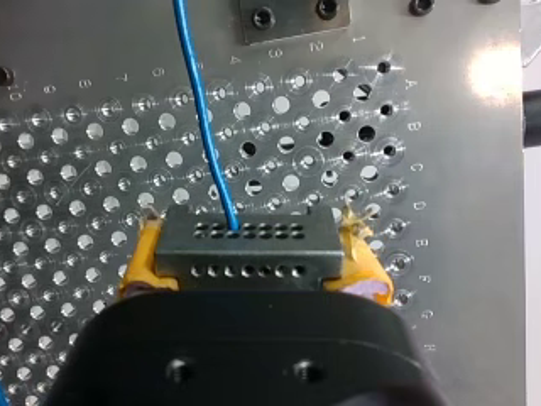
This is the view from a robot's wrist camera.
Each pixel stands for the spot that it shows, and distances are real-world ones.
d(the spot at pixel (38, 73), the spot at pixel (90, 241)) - 94 millimeters.
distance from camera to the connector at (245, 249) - 117 millimeters.
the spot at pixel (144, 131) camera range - 265 millimeters.
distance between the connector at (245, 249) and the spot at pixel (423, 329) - 194 millimeters.
